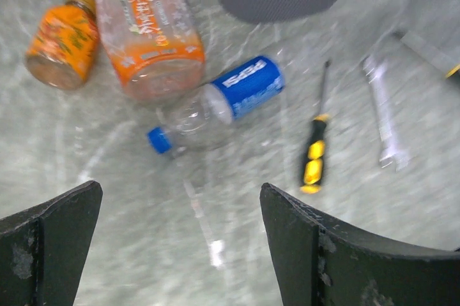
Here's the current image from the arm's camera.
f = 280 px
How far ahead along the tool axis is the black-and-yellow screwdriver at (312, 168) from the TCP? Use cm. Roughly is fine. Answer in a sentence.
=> To be level with the black-and-yellow screwdriver at (312, 168), the gripper must still advance 12 cm.
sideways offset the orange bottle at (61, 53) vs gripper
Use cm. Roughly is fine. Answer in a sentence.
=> To line the gripper up with the orange bottle at (61, 53), it needs to move 13 cm to the left.
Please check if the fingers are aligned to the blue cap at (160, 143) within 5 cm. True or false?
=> false
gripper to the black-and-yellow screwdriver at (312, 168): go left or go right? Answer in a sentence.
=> For alignment with the black-and-yellow screwdriver at (312, 168), the direction of travel is right.
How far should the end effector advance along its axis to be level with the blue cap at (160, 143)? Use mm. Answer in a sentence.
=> Only counting the approach direction, the blue cap at (160, 143) is forward of the fingertip plane by 128 mm.
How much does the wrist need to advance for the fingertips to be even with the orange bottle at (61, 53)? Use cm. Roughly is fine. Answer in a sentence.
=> Measured along the approach axis, the fingertips are short of the orange bottle at (61, 53) by 19 cm.
